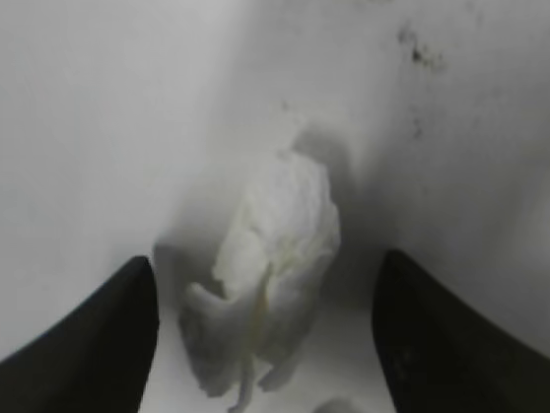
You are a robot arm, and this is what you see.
Next: the surface at (303, 96) or the surface at (298, 391), which is closer to the camera?
=> surface at (303, 96)
Please tell me the depth of the surface at (493, 375) as seen from the camera. [inches] Number only.
=> 2.8
Tell me how far into the scene the surface at (120, 223) sits, measured from the camera. [inches] Number only.
=> 4.8
Compare the surface at (232, 75) with the surface at (24, 279): which one is closer to the camera?
=> surface at (232, 75)
Estimate how far from the lens the surface at (464, 72) is. [inches] Number only.
=> 3.9
Distance from the surface at (298, 391) to the surface at (303, 96) in inches? Number only.
=> 3.3
I want to know how far the surface at (493, 375) is from the surface at (24, 279). [inches] Number only.
=> 4.6
